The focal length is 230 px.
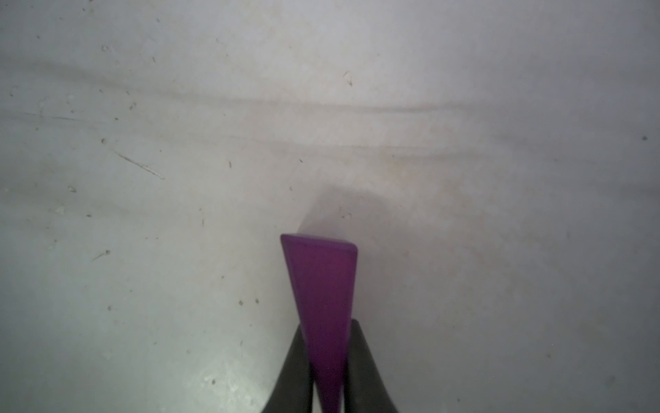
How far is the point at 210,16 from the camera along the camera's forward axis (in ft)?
0.40

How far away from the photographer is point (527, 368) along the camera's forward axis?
0.311 ft

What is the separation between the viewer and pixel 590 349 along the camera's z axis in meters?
0.09

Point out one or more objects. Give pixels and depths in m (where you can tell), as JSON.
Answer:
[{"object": "table", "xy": [142, 143], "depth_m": 0.115}, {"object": "purple wedge", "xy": [321, 279]}]

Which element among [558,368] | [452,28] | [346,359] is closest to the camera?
[346,359]

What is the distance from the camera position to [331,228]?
0.10 m

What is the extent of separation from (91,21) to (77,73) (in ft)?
0.10

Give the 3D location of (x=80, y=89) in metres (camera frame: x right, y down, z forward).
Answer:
(-0.129, -0.056, 0.121)

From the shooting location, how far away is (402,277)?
0.10 metres

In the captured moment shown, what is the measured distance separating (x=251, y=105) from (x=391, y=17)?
8.2 cm

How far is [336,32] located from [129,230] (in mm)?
136

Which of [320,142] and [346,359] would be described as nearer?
[346,359]

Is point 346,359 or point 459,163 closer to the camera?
point 346,359

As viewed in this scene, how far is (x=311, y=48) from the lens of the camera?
0.384 feet

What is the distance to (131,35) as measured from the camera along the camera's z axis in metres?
0.12

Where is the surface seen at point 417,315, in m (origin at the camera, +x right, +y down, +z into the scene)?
(0.039, 0.045, 0.100)

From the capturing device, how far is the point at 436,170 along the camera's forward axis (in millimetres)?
106

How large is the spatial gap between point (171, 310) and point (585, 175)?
0.19 meters
